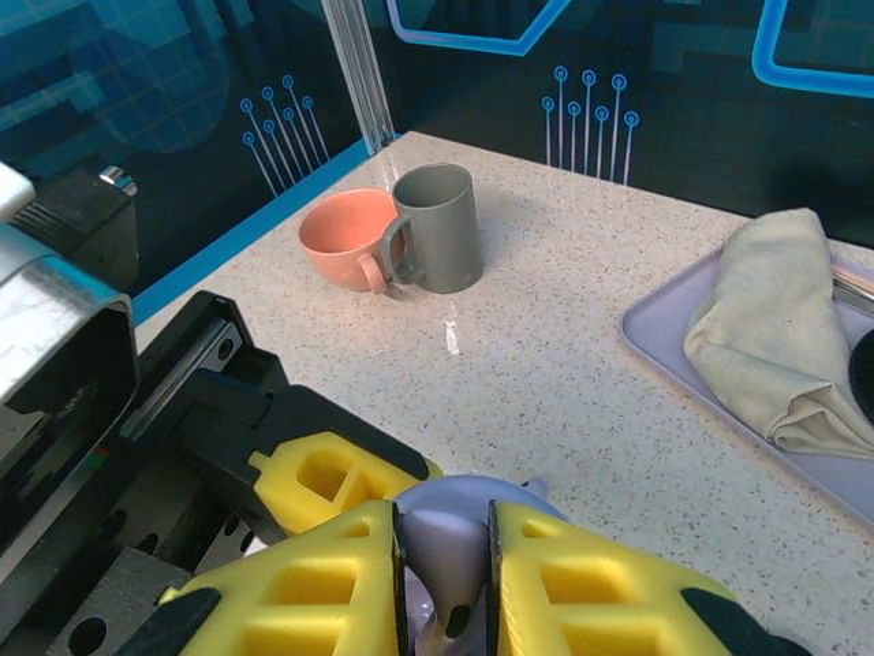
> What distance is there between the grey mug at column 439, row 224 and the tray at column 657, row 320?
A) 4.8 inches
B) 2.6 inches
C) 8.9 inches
C)
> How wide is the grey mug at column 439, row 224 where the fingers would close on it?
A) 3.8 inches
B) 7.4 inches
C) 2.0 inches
A)
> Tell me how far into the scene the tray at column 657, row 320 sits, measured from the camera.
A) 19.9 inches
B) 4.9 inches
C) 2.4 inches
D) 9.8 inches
A)
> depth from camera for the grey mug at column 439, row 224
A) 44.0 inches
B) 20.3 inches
B)
